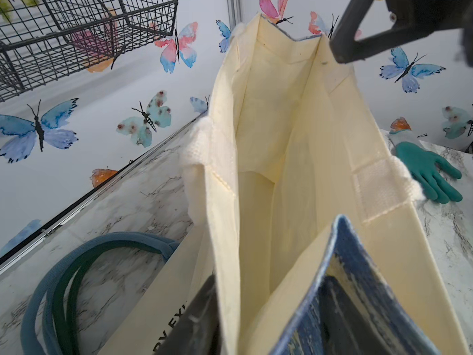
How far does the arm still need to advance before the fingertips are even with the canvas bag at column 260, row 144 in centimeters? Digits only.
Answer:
23.9
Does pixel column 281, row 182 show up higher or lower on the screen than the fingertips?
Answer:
higher
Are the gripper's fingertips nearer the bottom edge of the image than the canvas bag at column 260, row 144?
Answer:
yes
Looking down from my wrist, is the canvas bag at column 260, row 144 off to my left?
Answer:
yes
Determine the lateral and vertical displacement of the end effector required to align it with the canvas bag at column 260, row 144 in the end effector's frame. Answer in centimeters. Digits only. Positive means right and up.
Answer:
-1.2, -4.9
